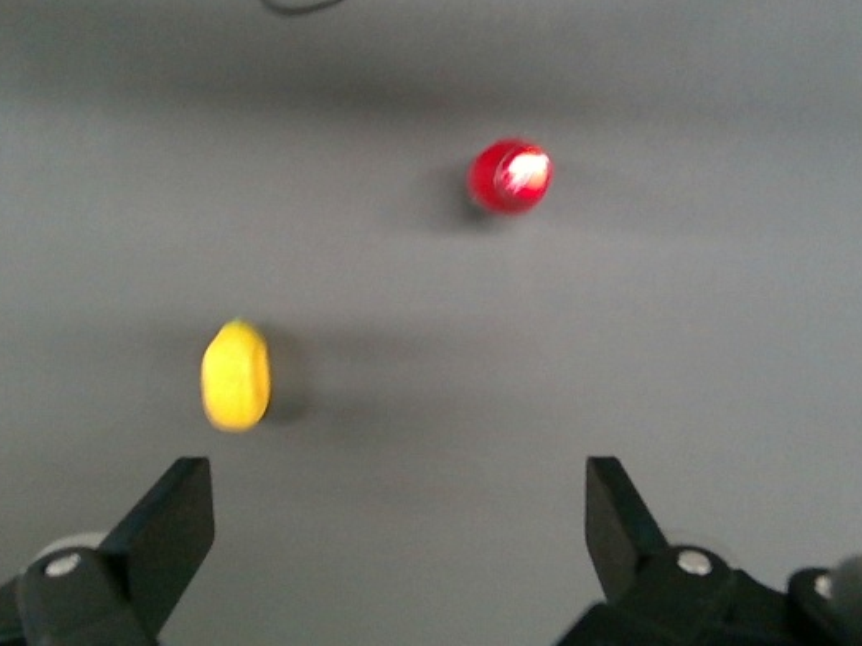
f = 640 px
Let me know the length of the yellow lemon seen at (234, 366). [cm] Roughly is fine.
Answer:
9 centimetres
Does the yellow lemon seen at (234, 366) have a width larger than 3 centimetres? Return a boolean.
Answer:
True
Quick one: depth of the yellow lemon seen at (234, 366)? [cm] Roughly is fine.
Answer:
50 centimetres
